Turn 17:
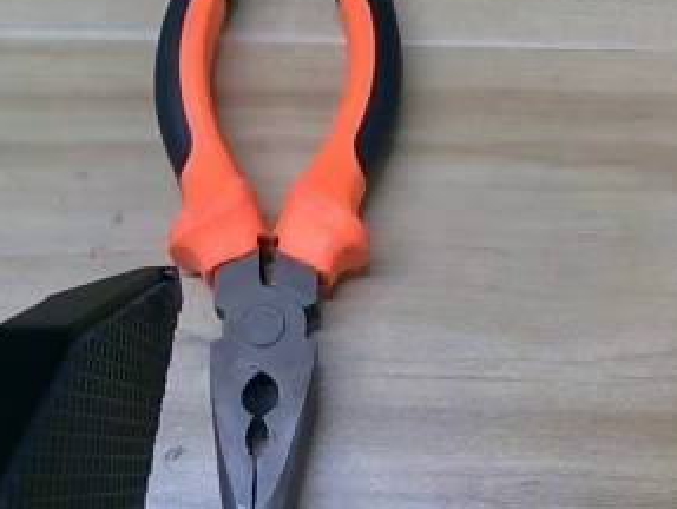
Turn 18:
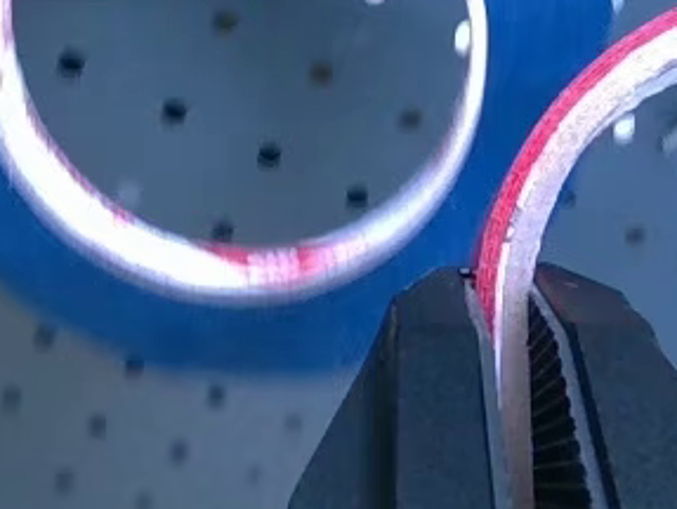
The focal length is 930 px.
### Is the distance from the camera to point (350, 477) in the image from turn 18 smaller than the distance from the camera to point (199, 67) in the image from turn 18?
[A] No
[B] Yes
[B] Yes

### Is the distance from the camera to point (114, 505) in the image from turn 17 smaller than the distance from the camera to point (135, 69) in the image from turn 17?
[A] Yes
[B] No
[A] Yes

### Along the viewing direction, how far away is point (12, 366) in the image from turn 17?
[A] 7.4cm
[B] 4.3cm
[A] 7.4cm

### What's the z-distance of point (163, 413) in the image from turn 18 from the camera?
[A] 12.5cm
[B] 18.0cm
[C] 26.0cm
[C] 26.0cm

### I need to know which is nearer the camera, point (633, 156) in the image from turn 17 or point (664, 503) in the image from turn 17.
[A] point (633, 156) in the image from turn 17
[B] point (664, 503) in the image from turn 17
[B] point (664, 503) in the image from turn 17

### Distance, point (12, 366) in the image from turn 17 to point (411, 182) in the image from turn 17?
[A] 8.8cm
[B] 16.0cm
[B] 16.0cm

